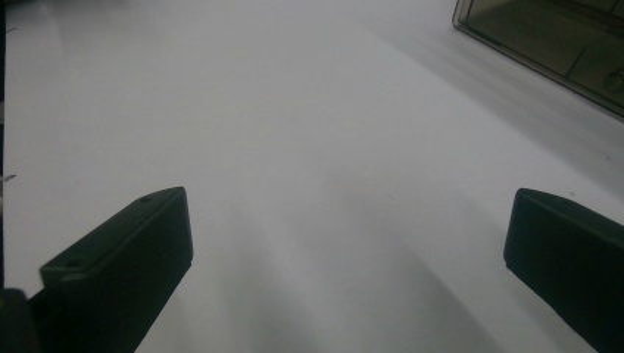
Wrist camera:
| pixel (x=220, y=127) observed depth | 17.5 centimeters |
| estimated 3D distance, pixel (x=172, y=308) to pixel (x=220, y=127) | 9.5 centimeters |
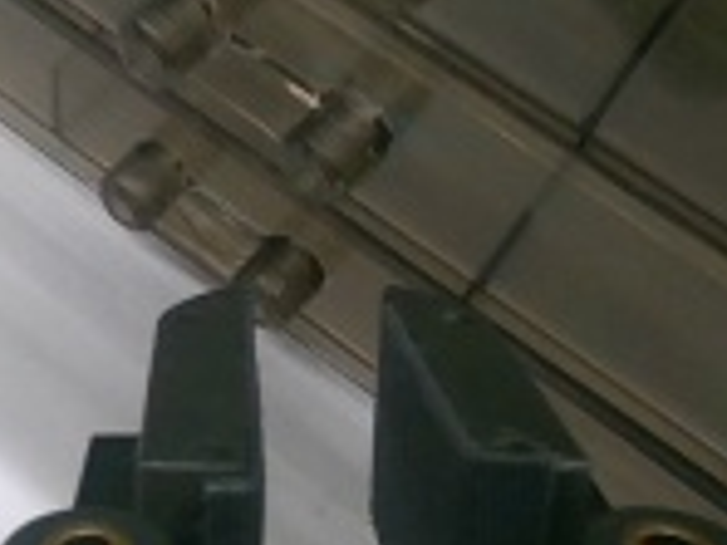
| pixel (x=41, y=159) observed depth | 17.8 centimeters |
| estimated 3D distance, pixel (x=370, y=154) to pixel (x=41, y=159) | 7.5 centimeters |
